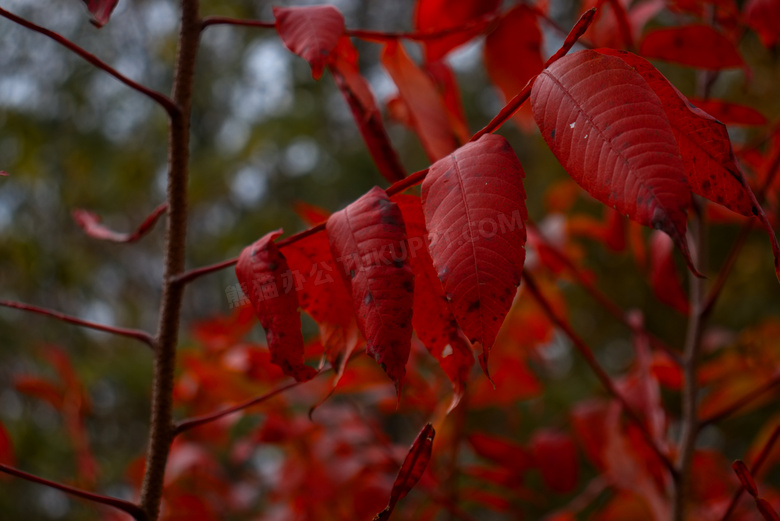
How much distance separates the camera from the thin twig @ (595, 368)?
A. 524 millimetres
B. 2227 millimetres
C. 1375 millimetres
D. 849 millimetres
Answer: A
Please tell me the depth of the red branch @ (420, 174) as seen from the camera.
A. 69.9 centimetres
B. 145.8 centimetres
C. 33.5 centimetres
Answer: C
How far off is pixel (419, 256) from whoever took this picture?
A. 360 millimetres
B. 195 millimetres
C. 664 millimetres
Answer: A
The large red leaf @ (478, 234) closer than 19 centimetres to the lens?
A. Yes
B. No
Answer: B
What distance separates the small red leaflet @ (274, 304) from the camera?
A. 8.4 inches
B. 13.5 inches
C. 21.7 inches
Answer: B
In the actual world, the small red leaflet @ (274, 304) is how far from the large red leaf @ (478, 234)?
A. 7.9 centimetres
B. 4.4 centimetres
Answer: A
